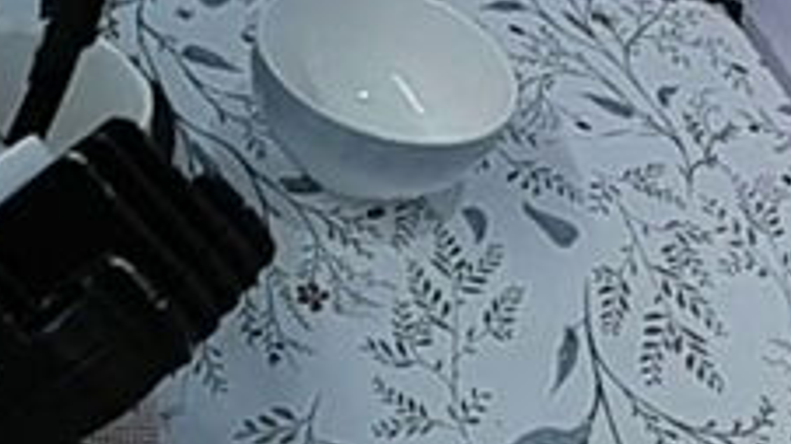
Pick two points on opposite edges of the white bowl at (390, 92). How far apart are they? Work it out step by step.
Physical size ≈ 11.1 cm
Edges: (257, 89), (516, 89)
Size in pixels = 516 − 257 = 259 px
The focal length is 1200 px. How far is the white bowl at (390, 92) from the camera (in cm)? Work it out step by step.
Depth = focal length × physical size / size in pixels = 1200 × 11.1 / 259 = 51.4 cm
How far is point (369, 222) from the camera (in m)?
0.511
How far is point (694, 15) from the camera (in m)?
0.709
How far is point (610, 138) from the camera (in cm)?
59.4
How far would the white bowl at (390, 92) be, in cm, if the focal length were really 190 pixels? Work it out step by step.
Depth = focal length × physical size / size in pixels = 190 × 11.1 / 259 = 8.1 cm
